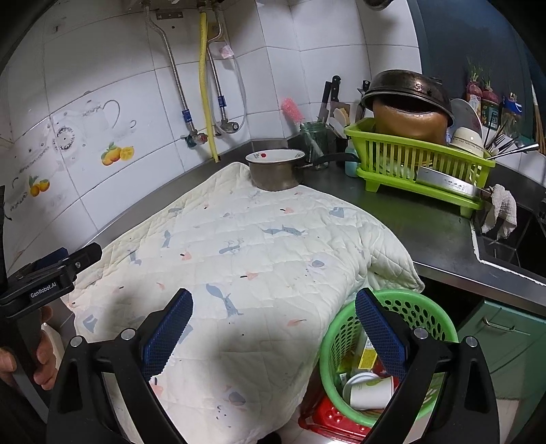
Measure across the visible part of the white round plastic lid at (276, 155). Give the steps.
Physical size ≈ 18.9 cm
Edge pixels: (245, 158), (304, 153)
Apparent size = √((304 - 245)² + (158 - 153)²) = 59 px
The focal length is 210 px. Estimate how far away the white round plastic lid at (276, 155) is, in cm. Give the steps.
Distance from the camera = focal length · physical size / apparent size = 210 · 18.9 / 59 = 67.3 cm
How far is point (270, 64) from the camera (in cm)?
53.2
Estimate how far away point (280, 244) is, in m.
0.43
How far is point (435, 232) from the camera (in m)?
0.37
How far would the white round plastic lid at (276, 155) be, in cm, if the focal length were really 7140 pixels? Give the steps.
Distance from the camera = focal length · physical size / apparent size = 7140 · 18.9 / 59 = 2287.2 cm
